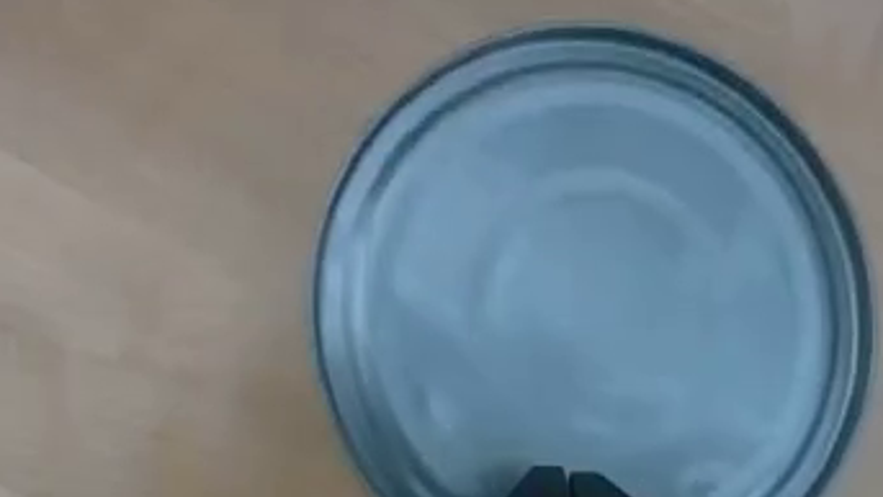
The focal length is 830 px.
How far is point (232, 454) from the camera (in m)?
0.142
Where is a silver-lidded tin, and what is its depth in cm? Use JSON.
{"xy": [598, 312], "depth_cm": 12.3}
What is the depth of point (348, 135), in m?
0.151
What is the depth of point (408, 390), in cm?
11.8
